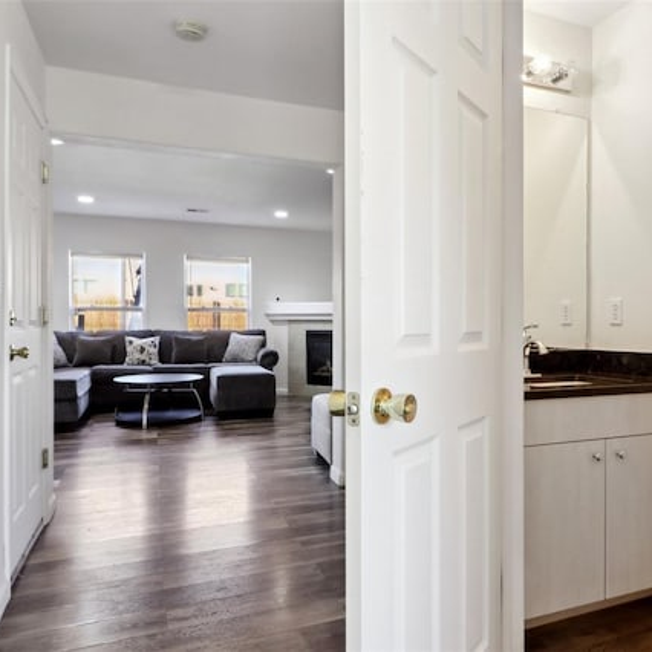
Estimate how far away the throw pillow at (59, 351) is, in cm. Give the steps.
Edge pixels: (54, 333), (65, 366)
Actual span: about 40.5 cm
Span in the image = sqrt((65 - 54)^2 + (366 - 333)^2) = 35 px
Focal length: about 560 px
Depth = focal length * actual span / span in the image = 560 * 40.5 / 35 = 648.0 cm
